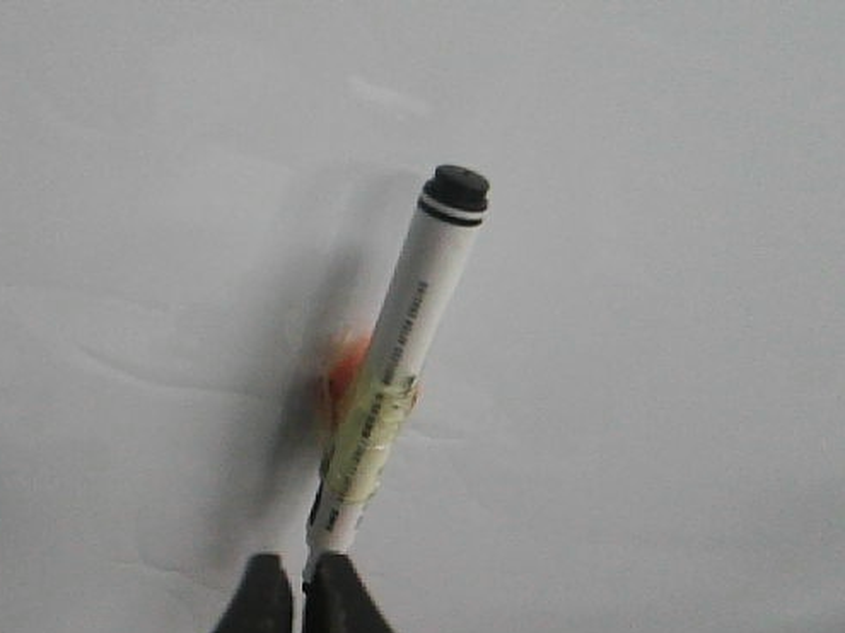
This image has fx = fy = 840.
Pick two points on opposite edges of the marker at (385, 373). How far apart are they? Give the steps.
Real span ~ 1.5 cm
Opposite edges: (363, 365), (417, 385)
Span in the image = sqrt((417 - 363)**2 + (385 - 365)**2) = 58 px
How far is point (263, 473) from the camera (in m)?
0.246
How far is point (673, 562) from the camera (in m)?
0.338
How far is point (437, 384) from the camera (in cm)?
24.4
